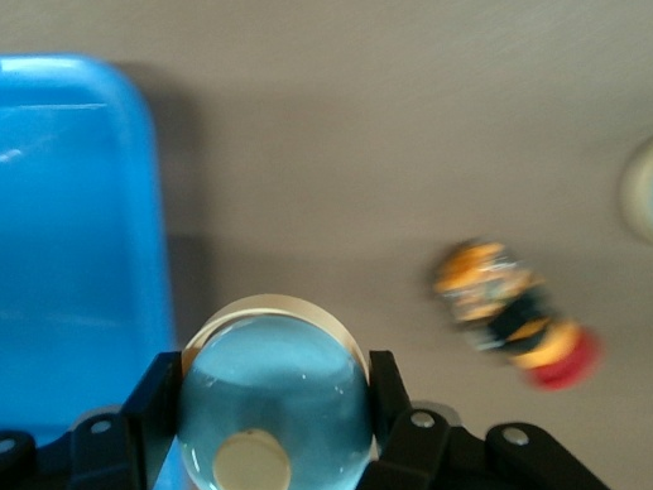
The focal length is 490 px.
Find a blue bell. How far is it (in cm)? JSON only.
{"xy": [274, 407], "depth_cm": 13.0}
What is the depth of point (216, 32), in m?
0.236
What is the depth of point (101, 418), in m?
0.113
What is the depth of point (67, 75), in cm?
21.1
